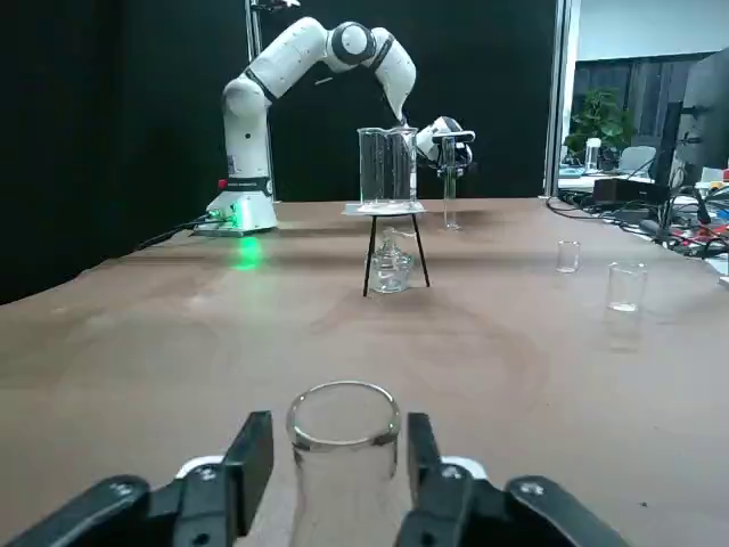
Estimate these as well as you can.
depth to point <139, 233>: 107cm
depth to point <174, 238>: 118cm
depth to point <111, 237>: 98cm
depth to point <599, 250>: 93cm
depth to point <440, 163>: 129cm
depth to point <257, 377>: 45cm
